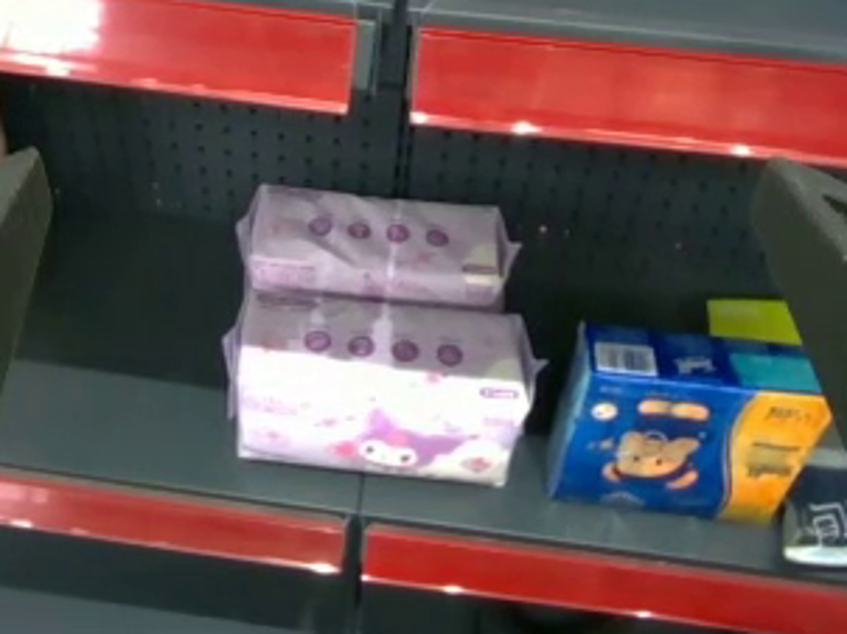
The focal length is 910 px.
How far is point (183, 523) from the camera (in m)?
0.642
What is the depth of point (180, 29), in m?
0.375
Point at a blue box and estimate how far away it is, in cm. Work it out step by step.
Location: (674, 419)
Opposite edges: (560, 409), (820, 438)
Size in pixels = √((820 − 560)² + (438 − 409)²) = 262 px
Real size ≈ 16.7 cm
Distance from the camera = focal length × real size ÷ size in pixels = 910 × 16.7 ÷ 262 = 58.0 cm
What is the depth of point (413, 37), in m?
0.374
